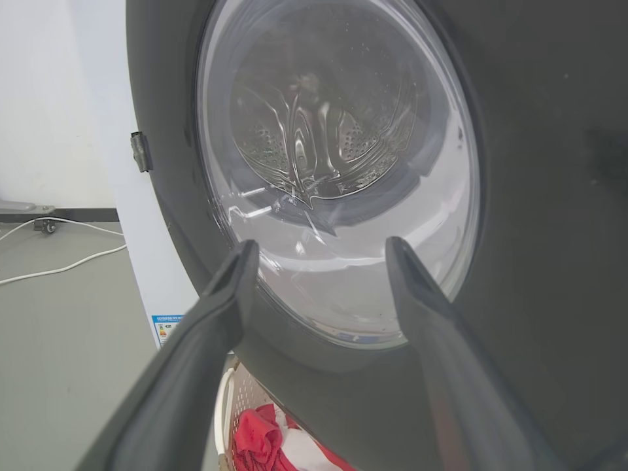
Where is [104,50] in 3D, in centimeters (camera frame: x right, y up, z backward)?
(-23.1, 20.4, -35.6)

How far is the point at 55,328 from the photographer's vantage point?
73.1 cm

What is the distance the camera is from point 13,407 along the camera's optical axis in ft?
1.896

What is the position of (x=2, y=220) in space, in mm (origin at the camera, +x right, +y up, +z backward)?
(-973, 48, -1031)

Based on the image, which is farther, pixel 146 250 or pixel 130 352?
pixel 130 352

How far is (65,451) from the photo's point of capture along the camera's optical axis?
523mm

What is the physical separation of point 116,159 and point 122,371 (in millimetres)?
442

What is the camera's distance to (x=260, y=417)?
0.437 meters

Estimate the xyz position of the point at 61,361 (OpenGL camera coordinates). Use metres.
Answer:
(-0.498, -0.249, -0.659)

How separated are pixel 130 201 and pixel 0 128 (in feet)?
2.642

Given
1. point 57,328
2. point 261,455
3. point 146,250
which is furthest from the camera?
point 57,328

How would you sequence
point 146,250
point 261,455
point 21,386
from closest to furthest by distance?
point 261,455
point 146,250
point 21,386

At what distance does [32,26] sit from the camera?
78.5 cm

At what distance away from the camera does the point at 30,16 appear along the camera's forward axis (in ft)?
2.528

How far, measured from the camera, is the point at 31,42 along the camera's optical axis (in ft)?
2.631

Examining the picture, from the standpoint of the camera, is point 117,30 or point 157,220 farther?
point 157,220

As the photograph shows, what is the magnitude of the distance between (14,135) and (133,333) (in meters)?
0.698

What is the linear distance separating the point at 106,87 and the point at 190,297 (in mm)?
330

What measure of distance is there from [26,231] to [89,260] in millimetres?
296

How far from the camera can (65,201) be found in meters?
1.046

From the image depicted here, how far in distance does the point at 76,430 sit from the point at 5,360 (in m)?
0.254

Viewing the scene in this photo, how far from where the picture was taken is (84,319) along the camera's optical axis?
0.754 metres

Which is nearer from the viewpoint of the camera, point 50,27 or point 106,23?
point 106,23
